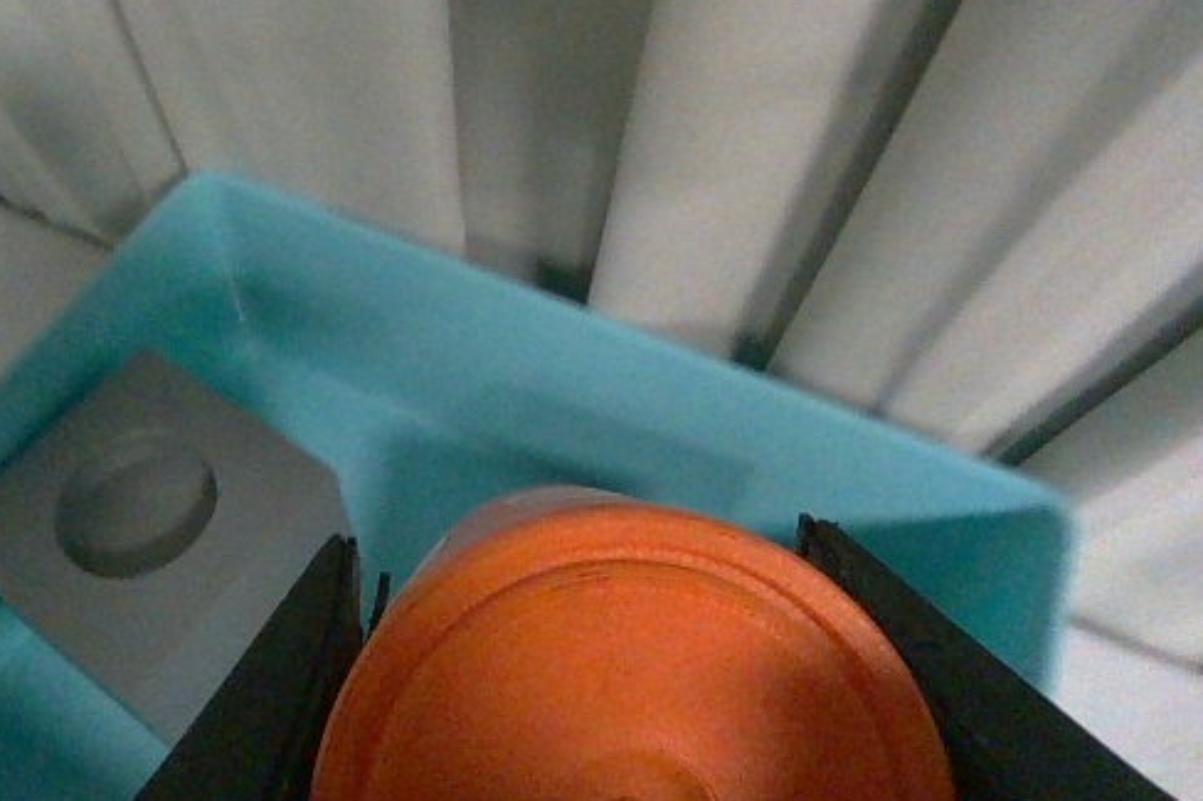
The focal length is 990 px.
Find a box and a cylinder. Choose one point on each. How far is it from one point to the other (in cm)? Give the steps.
Box: at (412, 324), depth ≈ 36.6 cm
Cylinder: at (632, 703), depth ≈ 7.1 cm
Difference in the image plane ≈ 4.2 cm
Depth difference = 36.6 − 7.1 = 29.5 cm
Distance = √(difference in the image plane² + depth difference²) = √(4.2² + 29.5²) = 29.8 cm
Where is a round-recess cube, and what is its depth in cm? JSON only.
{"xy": [134, 523], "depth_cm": 31.1}
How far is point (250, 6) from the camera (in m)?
0.282
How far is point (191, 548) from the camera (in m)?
0.307
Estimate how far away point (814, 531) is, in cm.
9.6
